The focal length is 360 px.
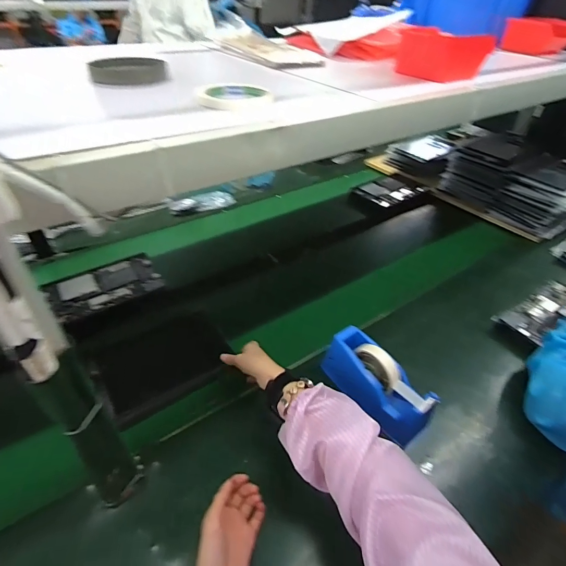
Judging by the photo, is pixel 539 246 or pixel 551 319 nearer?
pixel 551 319

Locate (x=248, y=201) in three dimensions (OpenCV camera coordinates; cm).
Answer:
(-11.9, -28.5, 125.4)

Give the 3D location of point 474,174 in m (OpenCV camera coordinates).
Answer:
(0.662, -0.374, 1.239)

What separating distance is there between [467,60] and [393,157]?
2.783ft

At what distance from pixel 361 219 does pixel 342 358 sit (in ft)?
2.12

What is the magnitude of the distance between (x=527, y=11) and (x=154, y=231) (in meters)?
1.34

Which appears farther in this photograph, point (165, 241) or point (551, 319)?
point (165, 241)

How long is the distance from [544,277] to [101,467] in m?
1.15

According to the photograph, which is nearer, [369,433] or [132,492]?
[369,433]

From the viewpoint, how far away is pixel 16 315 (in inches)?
11.11

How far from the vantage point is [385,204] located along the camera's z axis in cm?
123.1

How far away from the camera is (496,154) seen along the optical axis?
1567mm

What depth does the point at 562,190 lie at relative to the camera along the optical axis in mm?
1033

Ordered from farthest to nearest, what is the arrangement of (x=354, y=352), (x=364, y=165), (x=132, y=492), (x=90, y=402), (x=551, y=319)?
(x=364, y=165) → (x=551, y=319) → (x=354, y=352) → (x=132, y=492) → (x=90, y=402)

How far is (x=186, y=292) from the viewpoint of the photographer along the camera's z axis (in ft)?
2.78

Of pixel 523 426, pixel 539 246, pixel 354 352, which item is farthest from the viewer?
pixel 539 246

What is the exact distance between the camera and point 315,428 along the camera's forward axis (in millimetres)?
454

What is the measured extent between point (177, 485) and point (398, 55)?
2.710 feet

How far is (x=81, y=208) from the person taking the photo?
0.32 metres

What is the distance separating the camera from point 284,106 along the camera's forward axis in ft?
1.48

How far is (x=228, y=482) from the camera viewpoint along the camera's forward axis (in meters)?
0.49

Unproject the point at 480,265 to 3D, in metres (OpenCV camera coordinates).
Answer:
(0.616, -0.056, 1.120)

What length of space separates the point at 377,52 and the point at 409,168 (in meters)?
0.75
